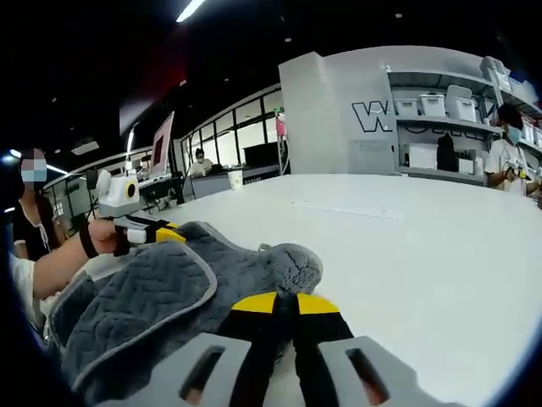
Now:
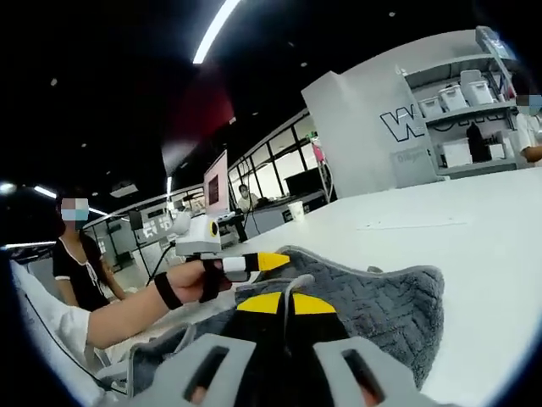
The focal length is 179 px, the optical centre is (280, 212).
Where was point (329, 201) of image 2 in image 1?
[279, 175]
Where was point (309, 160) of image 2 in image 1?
[271, 134]
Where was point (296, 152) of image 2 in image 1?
[260, 124]
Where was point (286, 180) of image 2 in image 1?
[244, 150]
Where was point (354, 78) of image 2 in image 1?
[334, 63]
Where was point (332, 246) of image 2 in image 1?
[249, 217]
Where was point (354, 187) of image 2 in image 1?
[309, 167]
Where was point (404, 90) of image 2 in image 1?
[383, 85]
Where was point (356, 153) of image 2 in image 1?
[318, 135]
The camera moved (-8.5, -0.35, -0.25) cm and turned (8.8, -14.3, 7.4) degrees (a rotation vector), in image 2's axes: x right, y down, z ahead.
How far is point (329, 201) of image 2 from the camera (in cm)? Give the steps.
Match in image 1: (279, 175)
Lens distortion: small
With the camera's turn undone = (279, 175) rotated by (-8.8, 14.3, -7.4) degrees = (321, 200)
Shift in x = 321 - 329 = -8 px, too small to triangulate
Depth by eye ~ 277.2 cm
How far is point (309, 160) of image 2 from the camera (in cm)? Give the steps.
Match in image 1: (271, 134)
Lens distortion: too large to triangulate
Depth by eye ~ 386.8 cm
